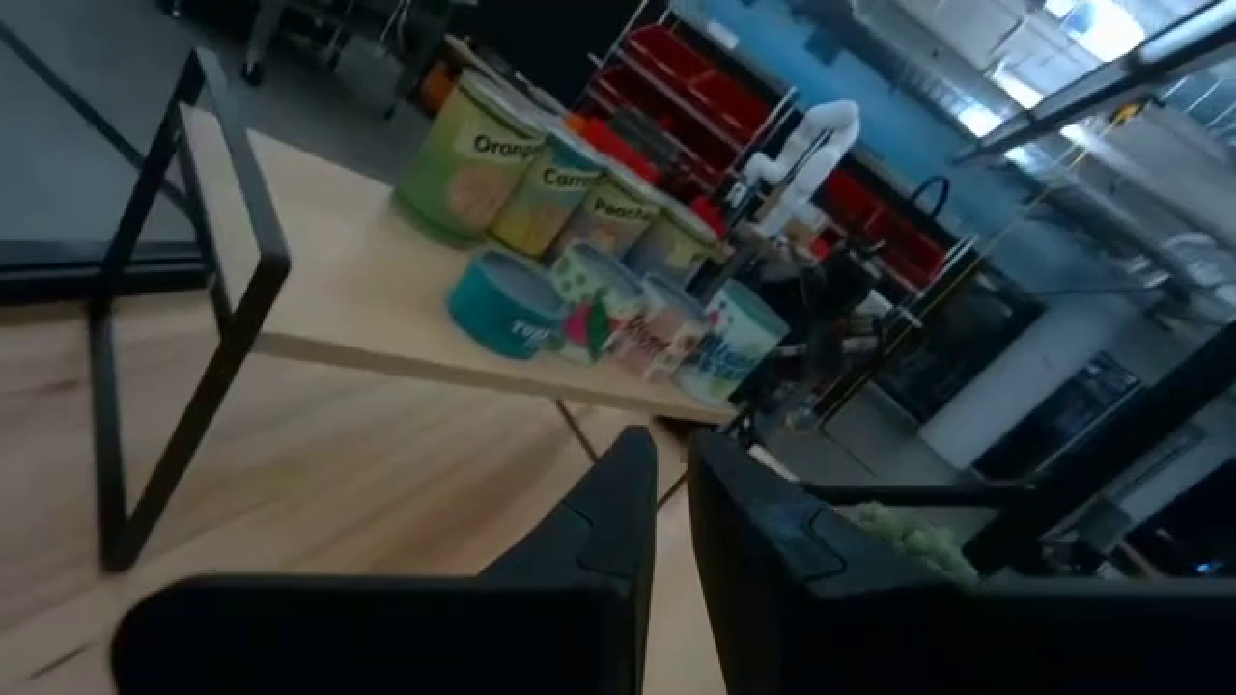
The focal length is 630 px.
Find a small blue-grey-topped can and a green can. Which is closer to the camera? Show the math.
Small blue-grey-topped can: at (505, 305), depth ≈ 34.1 cm
Green can: at (487, 136), depth ≈ 39.0 cm
Comparison: 34.1 < 39.0
Closer: small blue-grey-topped can
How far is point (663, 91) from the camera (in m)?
3.58
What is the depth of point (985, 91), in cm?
358.2
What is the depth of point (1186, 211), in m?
3.23
